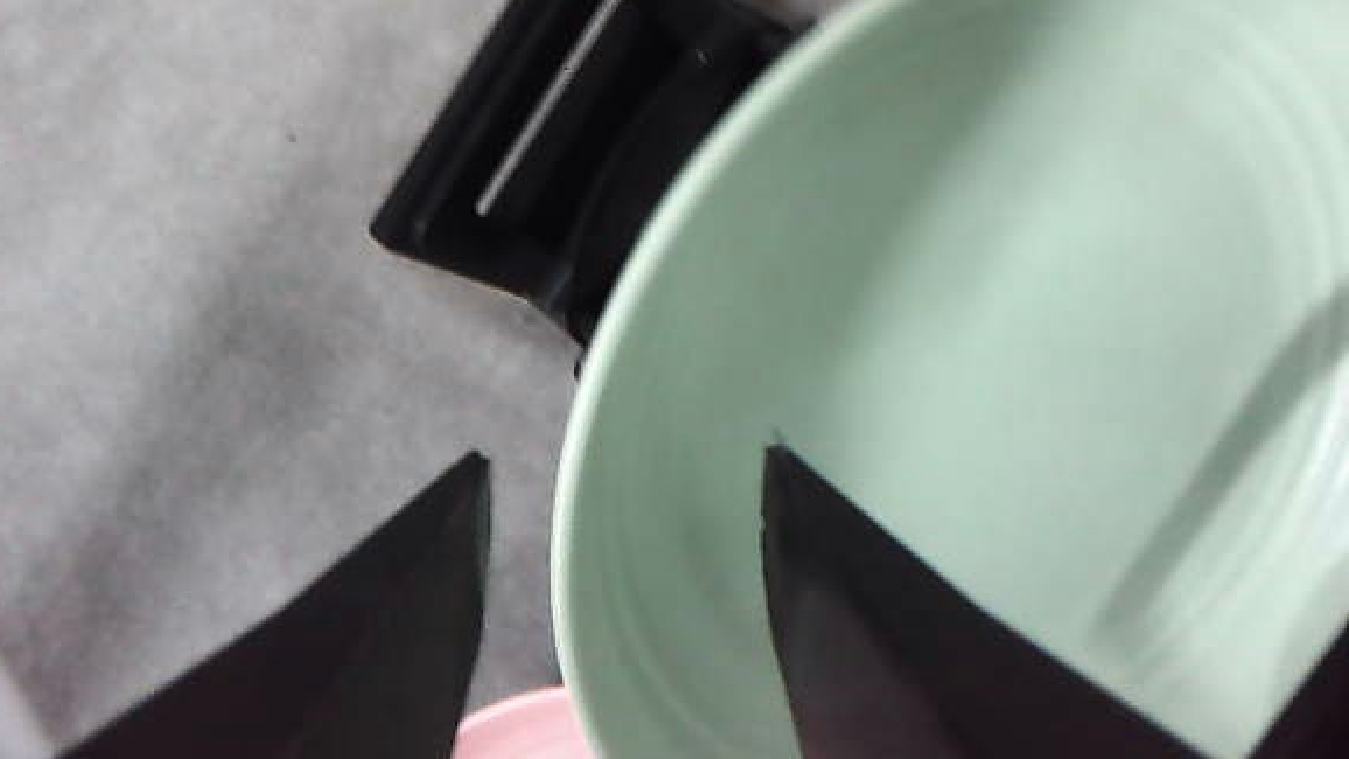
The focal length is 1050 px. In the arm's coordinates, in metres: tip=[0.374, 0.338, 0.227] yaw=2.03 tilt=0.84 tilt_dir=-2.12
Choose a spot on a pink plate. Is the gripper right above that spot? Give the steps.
Pink plate: at (521, 748)
Spot straight below the gripper: (902, 527)
Gap right in the picture ≈ -0.129 m
Gap up in the picture ≈ -0.058 m
Picture right, in the arm's axes = (cos(yaw), sin(yaw)) = (cos(2.03), sin(2.03)) = (-0.443, 0.896)
Picture up, in the arm's axes = (-sin(yaw), cos(yaw)) = (-0.896, -0.443)
Move = gap right × picture right + gap up × picture up = -0.129 × (-0.443, 0.896) + (-0.058) × (-0.896, -0.443) = (0.109, -0.090) m
Target = tip + move = (0.374, 0.338) + (0.109, -0.090) = (0.483, 0.248) m
Distance to move = √(0.109² + (-0.090)²) = 0.141 m
Lined up (within 0.02 m)? 0.141 ≥ 0.02, so no
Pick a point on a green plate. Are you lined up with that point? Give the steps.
Green plate: at (1009, 253)
Spot straight below the gripper: (902, 527)
Gap right in the picture ≈ 0.030 m
Gap up in the picture ≈ 0.051 m
Picture right, in the arm's axes = (cos(yaw), sin(yaw)) = (cos(2.03), sin(2.03)) = (-0.443, 0.896)
Picture up, in the arm's axes = (-sin(yaw), cos(yaw)) = (-0.896, -0.443)
Move = gap right × picture right + gap up × picture up = 0.030 × (-0.443, 0.896) + 0.051 × (-0.896, -0.443) = (-0.059, 0.004) m
Target = tip + move = (0.374, 0.338) + (-0.059, 0.004) = (0.315, 0.342) m
Distance to move = √((-0.059)² + 0.004²) = 0.059 m
Lined up (within 0.02 m)? 0.059 ≥ 0.02, so no
